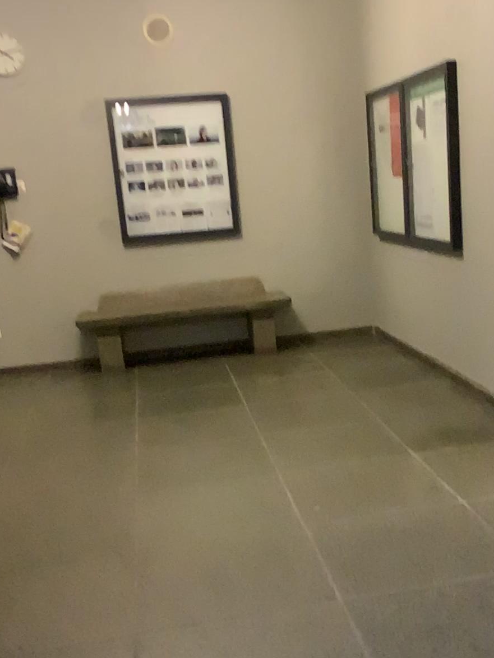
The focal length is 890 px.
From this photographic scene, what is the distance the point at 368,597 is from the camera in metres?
2.91

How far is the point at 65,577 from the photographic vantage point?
3309 mm

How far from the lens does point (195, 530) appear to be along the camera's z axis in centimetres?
361

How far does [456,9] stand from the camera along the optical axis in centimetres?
495

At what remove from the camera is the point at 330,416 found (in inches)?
195

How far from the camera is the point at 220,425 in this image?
5.00 m

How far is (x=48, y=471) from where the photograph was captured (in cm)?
450

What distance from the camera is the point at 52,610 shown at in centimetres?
306
